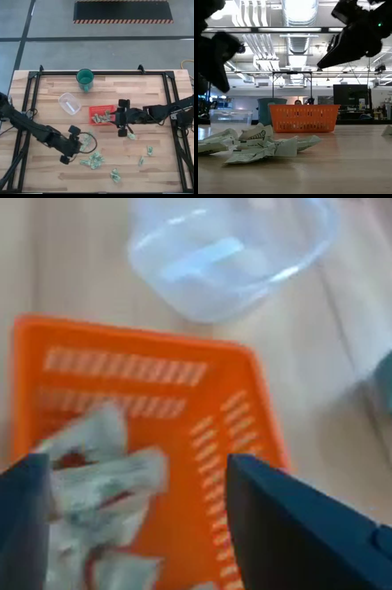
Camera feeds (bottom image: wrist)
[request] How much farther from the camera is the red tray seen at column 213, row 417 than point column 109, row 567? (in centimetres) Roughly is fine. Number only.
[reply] 6
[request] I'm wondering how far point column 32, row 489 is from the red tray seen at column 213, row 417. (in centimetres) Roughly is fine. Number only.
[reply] 20
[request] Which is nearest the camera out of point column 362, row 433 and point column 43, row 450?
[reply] point column 43, row 450
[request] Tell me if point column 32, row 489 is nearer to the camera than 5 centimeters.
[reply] no
